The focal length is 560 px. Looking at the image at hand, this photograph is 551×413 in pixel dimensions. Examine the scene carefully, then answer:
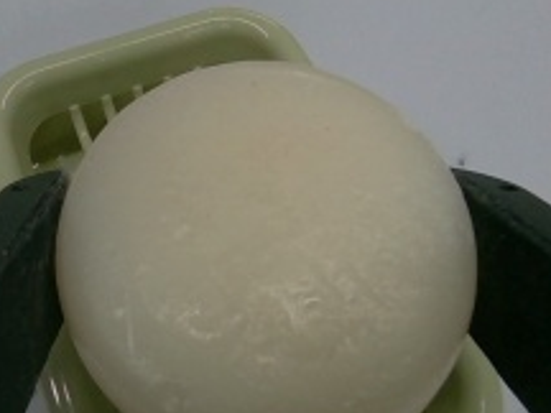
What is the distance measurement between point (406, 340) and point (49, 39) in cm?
14.8

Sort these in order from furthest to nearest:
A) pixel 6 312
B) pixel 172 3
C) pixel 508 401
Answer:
pixel 172 3 → pixel 508 401 → pixel 6 312

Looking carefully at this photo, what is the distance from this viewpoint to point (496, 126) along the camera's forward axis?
18.5 centimetres

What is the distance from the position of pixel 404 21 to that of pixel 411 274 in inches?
5.62

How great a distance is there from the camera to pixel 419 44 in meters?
0.193

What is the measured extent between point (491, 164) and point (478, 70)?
3.6 cm

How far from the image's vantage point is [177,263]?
72 mm

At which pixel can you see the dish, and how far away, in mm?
(42, 110), 132 mm

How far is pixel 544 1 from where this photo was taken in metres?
0.211

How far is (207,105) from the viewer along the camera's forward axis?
0.083m

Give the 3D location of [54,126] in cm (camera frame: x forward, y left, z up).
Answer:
(13.9, 5.8, 2.1)

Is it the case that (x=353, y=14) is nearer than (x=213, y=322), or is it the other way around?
(x=213, y=322)

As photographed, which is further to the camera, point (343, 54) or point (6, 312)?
point (343, 54)

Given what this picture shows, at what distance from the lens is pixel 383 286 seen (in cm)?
7.5

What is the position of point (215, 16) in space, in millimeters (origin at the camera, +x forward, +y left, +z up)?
(143, 16, 50)

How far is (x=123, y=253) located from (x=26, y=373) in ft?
0.071

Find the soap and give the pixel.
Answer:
[264, 266]

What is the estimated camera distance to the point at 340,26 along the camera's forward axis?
191mm

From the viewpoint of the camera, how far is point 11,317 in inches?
2.68
